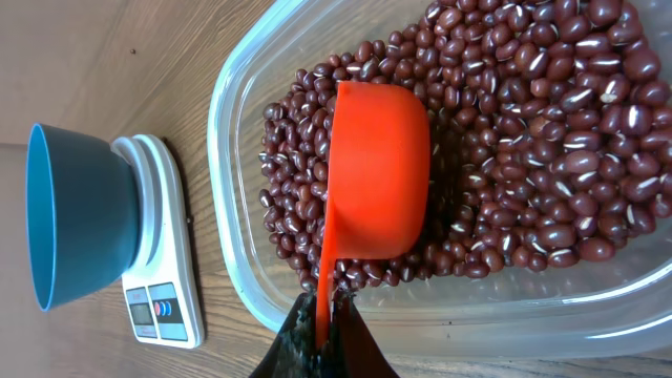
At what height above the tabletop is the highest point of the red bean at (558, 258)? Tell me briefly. It reaches 4 cm.
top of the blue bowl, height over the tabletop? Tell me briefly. Its top is 11 cm up.
